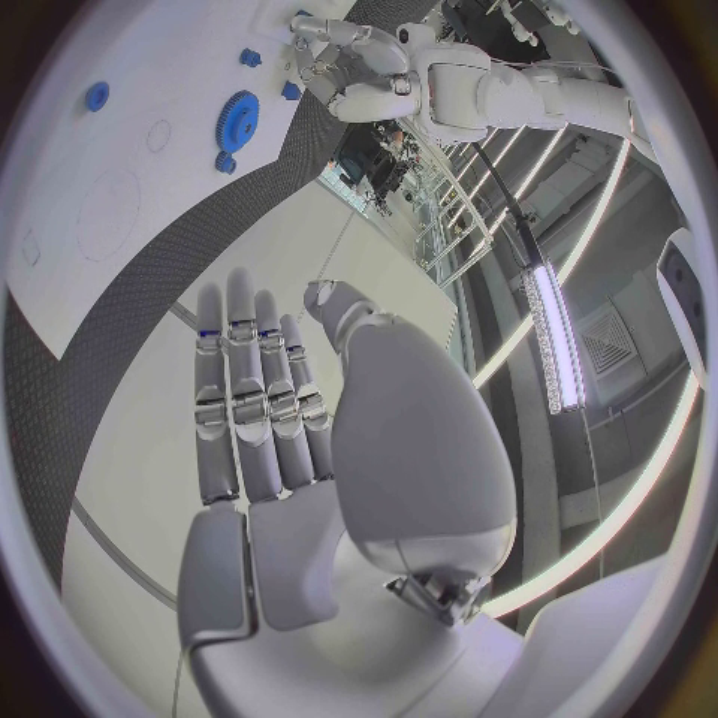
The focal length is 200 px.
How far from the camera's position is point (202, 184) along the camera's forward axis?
0.553 ft

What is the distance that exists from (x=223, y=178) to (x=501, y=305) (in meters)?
3.00

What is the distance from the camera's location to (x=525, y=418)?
5.264 feet

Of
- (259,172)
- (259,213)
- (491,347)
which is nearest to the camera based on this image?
(259,172)

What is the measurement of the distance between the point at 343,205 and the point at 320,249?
0.910 ft

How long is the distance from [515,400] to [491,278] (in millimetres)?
1546

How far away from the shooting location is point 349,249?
1243mm

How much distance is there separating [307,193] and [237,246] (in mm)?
499

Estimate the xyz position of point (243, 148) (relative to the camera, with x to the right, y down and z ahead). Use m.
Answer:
(-0.147, -0.228, 0.193)

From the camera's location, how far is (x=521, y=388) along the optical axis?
5.785 feet

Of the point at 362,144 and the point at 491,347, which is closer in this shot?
the point at 362,144

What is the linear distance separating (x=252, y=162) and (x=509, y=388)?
2597 mm

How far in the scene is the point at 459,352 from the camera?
2.47 metres

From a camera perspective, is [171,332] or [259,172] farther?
[171,332]

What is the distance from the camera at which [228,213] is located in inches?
10.56

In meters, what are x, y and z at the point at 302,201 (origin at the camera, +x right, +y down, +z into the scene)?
(-0.305, -0.782, 1.089)

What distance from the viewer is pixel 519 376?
5.982 feet

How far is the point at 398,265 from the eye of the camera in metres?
1.33

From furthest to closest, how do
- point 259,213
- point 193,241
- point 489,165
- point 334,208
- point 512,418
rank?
point 512,418 > point 334,208 > point 489,165 > point 259,213 > point 193,241

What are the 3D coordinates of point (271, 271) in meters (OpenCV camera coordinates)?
(-0.483, -0.420, 1.115)

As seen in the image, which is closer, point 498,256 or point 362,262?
point 362,262

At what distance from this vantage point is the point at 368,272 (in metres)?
1.30

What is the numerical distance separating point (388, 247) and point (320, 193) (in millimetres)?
530
